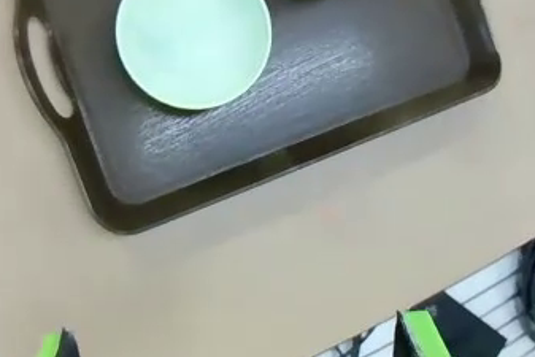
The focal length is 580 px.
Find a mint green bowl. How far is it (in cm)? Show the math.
Location: (192, 29)
Opposite edges: (116, 32), (270, 32)
Span in the image = 270 − 116 = 154 px
True span ≈ 11.7 cm
Distance = focal length × true span ÷ span in the image = 580 × 11.7 ÷ 154 = 44.1 cm
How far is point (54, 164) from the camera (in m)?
0.432
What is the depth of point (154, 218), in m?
0.430
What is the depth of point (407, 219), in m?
0.515
